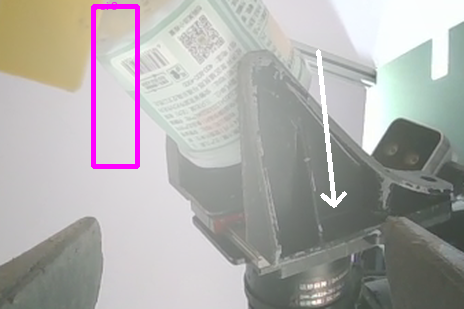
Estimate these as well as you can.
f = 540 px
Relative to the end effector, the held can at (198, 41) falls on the left.
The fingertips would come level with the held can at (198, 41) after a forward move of seven centimetres.
